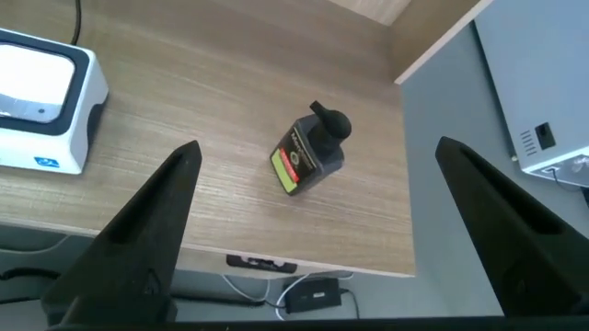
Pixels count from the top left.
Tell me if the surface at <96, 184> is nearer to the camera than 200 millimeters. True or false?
False.

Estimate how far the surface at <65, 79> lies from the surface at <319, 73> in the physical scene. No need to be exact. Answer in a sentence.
From the surface at <319, 73> to the surface at <65, 79> it is 343 millimeters.

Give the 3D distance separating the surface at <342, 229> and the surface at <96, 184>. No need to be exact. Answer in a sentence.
The straight-line distance between the surface at <342, 229> and the surface at <96, 184> is 297 millimeters.

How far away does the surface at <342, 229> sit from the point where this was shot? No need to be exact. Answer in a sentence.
The estimated depth of the surface at <342, 229> from the camera is 408 millimeters.

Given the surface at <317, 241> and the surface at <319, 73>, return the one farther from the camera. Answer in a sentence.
Checking the surface at <317, 241> against the surface at <319, 73>, the farther from the camera turns out to be the surface at <319, 73>.

